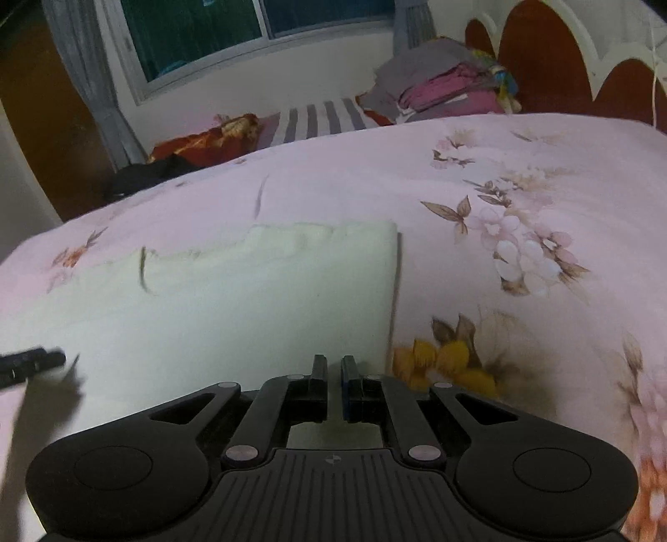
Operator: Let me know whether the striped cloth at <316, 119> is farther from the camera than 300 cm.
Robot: no
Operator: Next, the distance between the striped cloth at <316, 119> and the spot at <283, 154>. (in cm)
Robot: 113.0
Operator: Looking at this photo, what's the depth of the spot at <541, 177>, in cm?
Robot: 28.0
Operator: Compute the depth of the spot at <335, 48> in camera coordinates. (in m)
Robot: 1.368
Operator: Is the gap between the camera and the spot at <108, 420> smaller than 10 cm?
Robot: no
